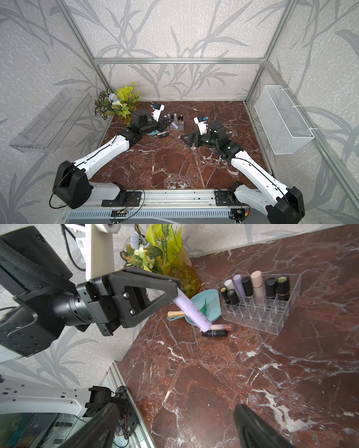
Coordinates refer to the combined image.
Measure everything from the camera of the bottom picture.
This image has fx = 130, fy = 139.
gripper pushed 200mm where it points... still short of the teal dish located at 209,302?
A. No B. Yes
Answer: B.
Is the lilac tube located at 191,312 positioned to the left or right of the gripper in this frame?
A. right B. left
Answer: A.
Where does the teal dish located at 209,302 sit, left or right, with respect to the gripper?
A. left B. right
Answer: B.
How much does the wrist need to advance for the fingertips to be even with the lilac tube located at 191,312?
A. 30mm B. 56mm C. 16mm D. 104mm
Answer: D.
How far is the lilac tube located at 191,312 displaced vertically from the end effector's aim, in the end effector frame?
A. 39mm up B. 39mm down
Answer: A.
